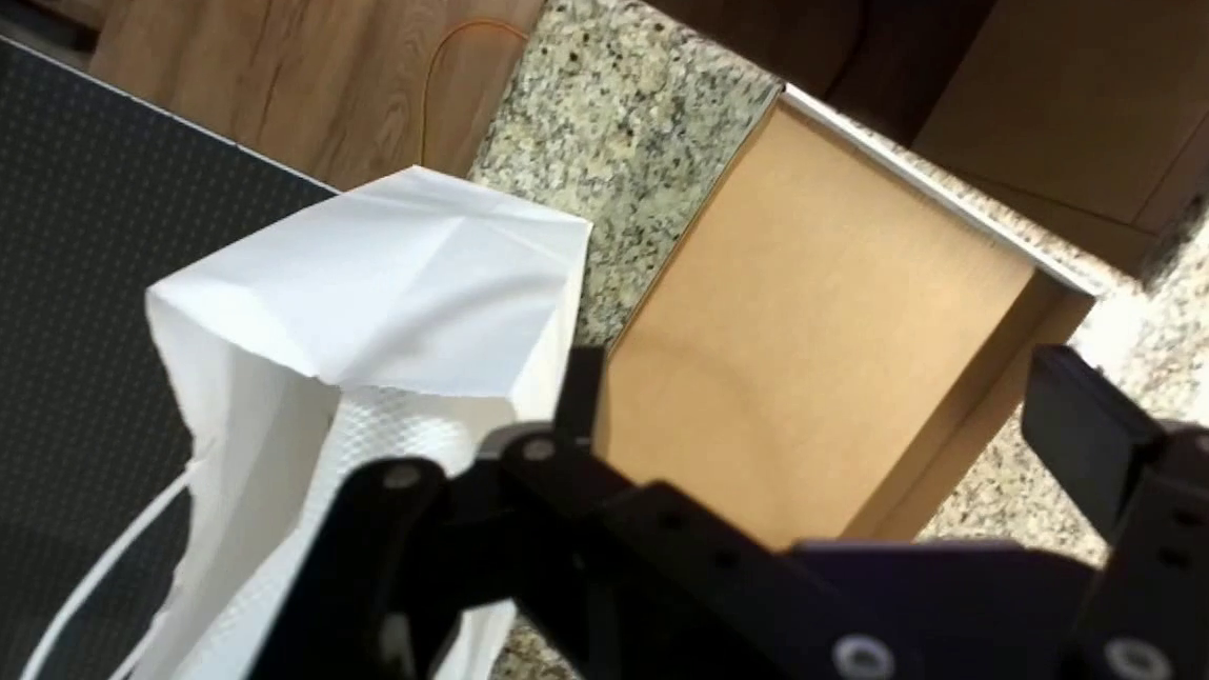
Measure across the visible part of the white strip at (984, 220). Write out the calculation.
Real size ≈ 32.2 cm
Opposite edges: (784, 90), (1098, 295)
Size in pixels = √((1098 - 784)² + (295 - 90)²) = 375 px
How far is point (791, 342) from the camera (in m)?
0.666
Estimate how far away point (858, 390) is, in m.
0.686
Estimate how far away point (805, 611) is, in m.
0.075
